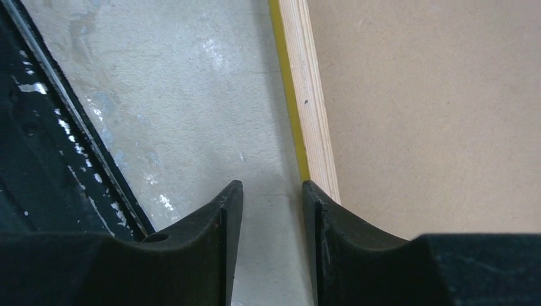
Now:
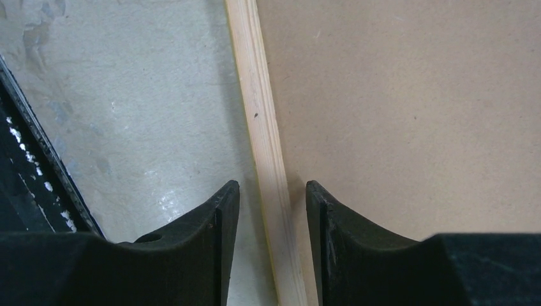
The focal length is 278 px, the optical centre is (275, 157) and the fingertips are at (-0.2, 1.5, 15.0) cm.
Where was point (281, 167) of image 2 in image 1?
[329, 152]
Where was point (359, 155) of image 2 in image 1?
[397, 139]
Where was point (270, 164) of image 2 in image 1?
[319, 148]
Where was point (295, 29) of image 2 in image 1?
[338, 17]
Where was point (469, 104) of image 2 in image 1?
[497, 89]
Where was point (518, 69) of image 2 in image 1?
out of view
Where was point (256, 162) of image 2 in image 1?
[306, 147]
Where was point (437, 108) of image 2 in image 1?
[468, 93]
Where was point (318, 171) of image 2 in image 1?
[360, 155]
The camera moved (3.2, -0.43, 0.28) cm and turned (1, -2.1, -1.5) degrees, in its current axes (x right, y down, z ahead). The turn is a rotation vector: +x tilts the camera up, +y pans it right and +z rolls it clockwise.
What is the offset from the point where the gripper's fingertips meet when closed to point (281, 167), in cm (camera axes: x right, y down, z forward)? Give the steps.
In image 1: (329, 152)
Lens distortion: small
With the camera's turn undone = (329, 152) rotated by (-1, 2.1, 1.5) degrees = (340, 158)
Parallax in x = 340 - 281 = 59 px
Pixels from centre = 340 - 275 = 65 px
Depth = (focal length · move right - pixels from centre · move ahead) / parallax = (278 · 3.2 - 65 · 0.28) / 59 = (889.6 - 18.2) / 59 = 871.4 / 59 = 14.8 cm
Right of the camera = (x - centre x) · depth / focal length = (281 - 275) · 14.8 / 278 = 0.3 cm
Down from the camera = (y - centre y) · depth / focal length = (167 - 157) · 14.8 / 278 = 0.5 cm
Offset = (right, down, depth) - fingertips = (0.3, 0.5, 14.8) - (-0.2, 1.5, 15.0) = (0.5, -1.0, -0.2) cm
Between the fingers? maybe
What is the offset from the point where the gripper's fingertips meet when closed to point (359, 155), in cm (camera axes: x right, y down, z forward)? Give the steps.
In image 1: (397, 139)
Lens distortion: small
With the camera's turn undone = (397, 139) rotated by (-1, 2.1, 1.5) degrees = (410, 147)
Parallax in x = 410 - 359 = 51 px
Pixels from centre = 410 - 275 = 135 px
Depth = (focal length · move right - pixels from centre · move ahead) / parallax = (278 · 3.2 - 135 · 0.28) / 51 = (889.6 - 37.8) / 51 = 851.8 / 51 = 16.7 cm
Right of the camera = (x - centre x) · depth / focal length = (359 - 275) · 16.7 / 278 = 5.0 cm
Down from the camera = (y - centre y) · depth / focal length = (155 - 157) · 16.7 / 278 = -0.1 cm
Offset = (right, down, depth) - fingertips = (5.0, -0.1, 16.7) - (-0.2, 1.5, 15.0) = (5.2, -1.6, 1.7) cm
Between the fingers? no
